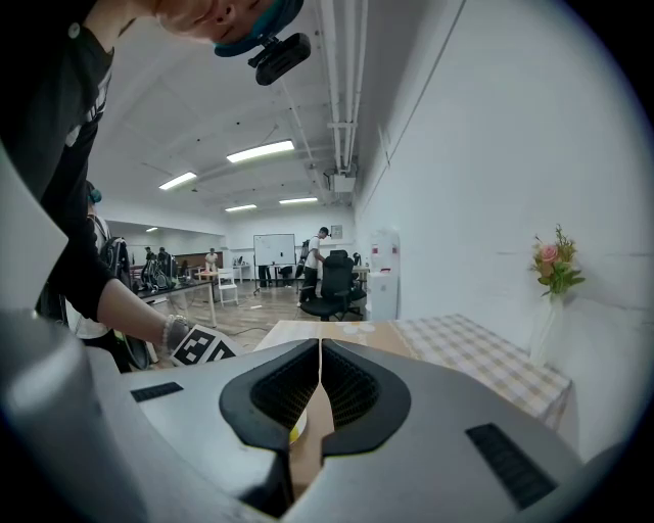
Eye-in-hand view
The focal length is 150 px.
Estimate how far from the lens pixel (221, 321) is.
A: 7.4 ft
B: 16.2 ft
A
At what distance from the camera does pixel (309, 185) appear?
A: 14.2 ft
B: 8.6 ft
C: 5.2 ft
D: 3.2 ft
A
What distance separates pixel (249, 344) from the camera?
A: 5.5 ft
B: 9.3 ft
A
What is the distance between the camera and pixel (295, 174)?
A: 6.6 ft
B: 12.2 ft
B
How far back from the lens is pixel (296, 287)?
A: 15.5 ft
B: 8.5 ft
A
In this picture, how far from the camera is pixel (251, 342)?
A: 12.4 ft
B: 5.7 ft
B
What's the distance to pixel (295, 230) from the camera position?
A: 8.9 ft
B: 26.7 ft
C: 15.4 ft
C
